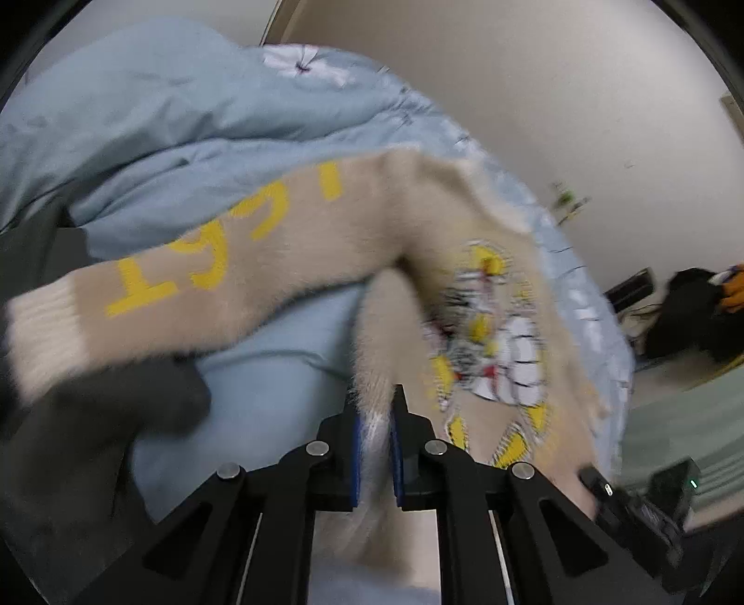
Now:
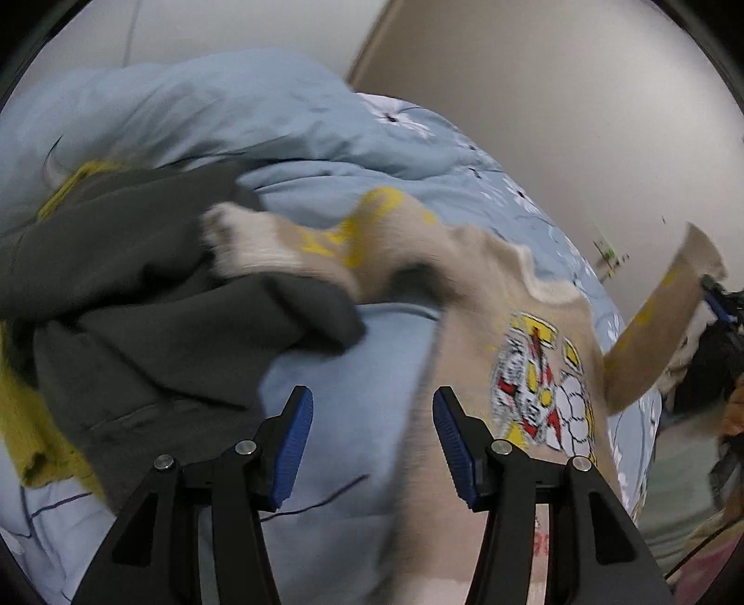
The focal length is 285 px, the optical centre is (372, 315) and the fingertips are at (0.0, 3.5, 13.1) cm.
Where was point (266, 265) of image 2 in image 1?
[54, 377]
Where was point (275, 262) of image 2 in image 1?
[65, 366]
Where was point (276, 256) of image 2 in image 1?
[65, 357]
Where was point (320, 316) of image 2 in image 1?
[140, 405]
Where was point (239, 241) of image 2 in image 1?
[24, 357]
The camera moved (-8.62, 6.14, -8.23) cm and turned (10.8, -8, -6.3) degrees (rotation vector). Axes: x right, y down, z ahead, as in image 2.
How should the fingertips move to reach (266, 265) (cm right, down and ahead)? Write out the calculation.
In image 1: (54, 377)
Lens distortion: too large to triangulate
Depth ≈ 17.6 cm
Right of the camera ≈ -6.9 cm
Down from the camera ≈ -3.3 cm
From the fingertips = (right, down, depth) − fingertips = (-6.9, -3.3, 17.6) − (0.0, 3.5, 13.1) = (-6.9, -6.8, 4.5) cm
Would closing now pinch that exact spot? no
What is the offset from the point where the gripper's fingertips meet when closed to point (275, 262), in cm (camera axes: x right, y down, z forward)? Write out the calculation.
In image 1: (65, 366)
Lens distortion: too large to triangulate
Depth ≈ 18.1 cm
Right of the camera ≈ -6.5 cm
Down from the camera ≈ -3.6 cm
From the fingertips = (right, down, depth) − fingertips = (-6.5, -3.6, 18.1) − (0.0, 3.5, 13.1) = (-6.5, -7.1, 5.0) cm
Would closing now pinch that exact spot? no
